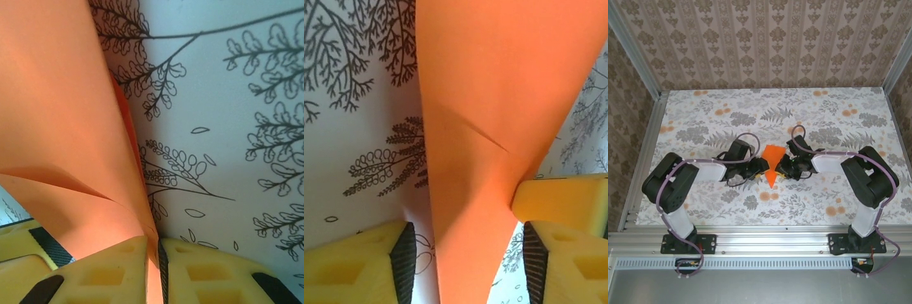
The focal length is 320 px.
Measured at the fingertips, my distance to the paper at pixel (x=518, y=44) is 64 mm.
